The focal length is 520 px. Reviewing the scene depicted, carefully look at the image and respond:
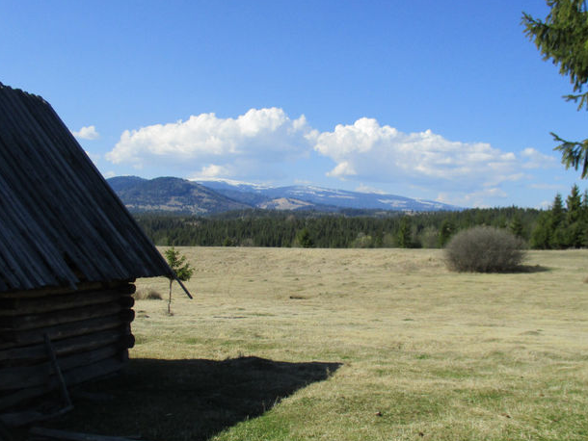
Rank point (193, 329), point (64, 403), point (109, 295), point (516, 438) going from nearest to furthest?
point (516, 438) → point (64, 403) → point (109, 295) → point (193, 329)

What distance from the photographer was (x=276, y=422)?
693 cm

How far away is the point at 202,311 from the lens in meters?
22.7

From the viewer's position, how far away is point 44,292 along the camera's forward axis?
7.82m

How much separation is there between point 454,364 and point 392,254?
57209 mm

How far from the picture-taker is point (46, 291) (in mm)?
7853

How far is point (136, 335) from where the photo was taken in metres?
14.0

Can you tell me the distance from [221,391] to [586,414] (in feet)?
17.8

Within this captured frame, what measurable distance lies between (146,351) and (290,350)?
341 centimetres

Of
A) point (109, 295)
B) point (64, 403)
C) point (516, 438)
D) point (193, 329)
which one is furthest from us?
point (193, 329)

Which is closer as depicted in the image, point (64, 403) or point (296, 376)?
point (64, 403)

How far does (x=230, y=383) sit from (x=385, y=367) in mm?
3342

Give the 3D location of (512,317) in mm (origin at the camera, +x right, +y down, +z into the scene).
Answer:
(11107, 4944, 26386)

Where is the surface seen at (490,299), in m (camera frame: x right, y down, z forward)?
(12.87, 5.24, 34.09)

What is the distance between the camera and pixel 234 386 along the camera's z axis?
29.0 ft

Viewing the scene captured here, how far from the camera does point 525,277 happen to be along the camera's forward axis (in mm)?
46880

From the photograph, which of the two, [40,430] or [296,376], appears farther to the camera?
[296,376]

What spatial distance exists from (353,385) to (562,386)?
3.57m

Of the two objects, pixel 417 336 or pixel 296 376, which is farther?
pixel 417 336

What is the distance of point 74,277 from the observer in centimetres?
762

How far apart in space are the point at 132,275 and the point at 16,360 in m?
2.07

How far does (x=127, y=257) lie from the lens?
8845 millimetres

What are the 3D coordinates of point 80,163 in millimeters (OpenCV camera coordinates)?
(-4236, -1128, 10461)
